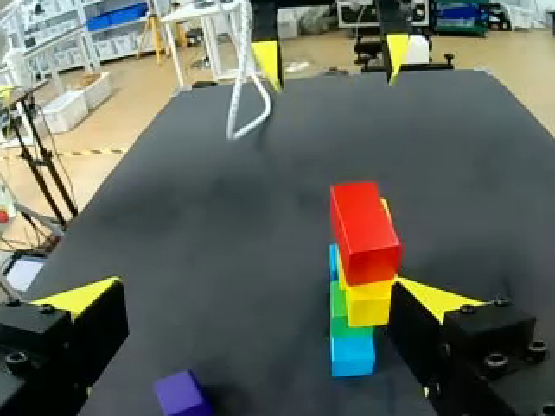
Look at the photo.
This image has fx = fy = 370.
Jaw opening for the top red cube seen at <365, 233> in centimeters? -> 3.3
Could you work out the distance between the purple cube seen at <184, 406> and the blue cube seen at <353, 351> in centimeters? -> 12.1
